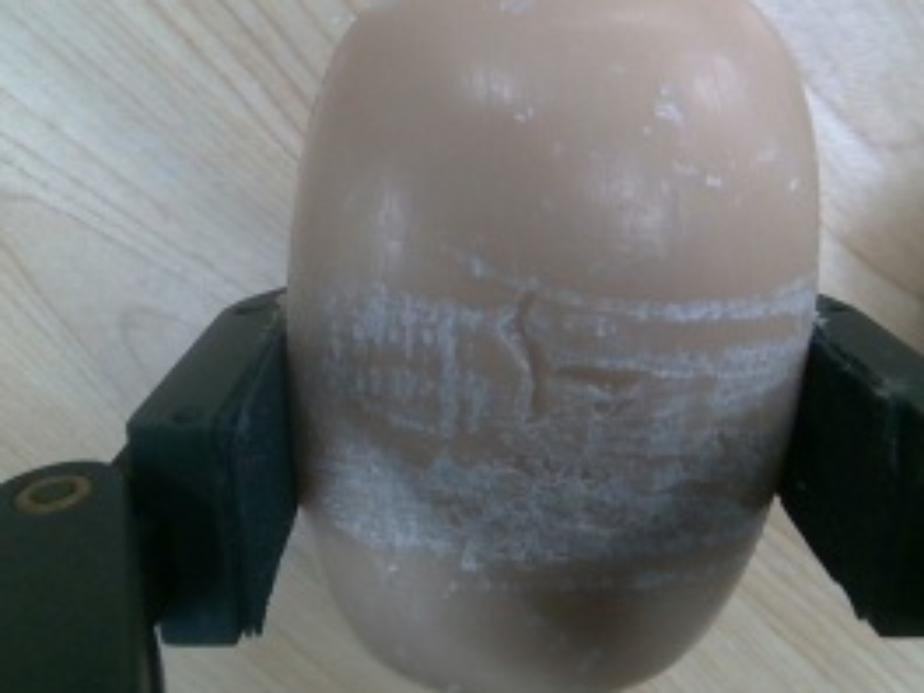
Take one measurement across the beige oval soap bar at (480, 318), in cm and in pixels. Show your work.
Actual size ~ 5.4 cm
Opposite edges: (288, 305), (808, 342)
Size in the image = sqrt((808 - 288)**2 + (342 - 305)**2) = 521 px
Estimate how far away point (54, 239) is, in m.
0.14
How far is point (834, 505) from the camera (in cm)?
8.1
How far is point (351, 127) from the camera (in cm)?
7.3
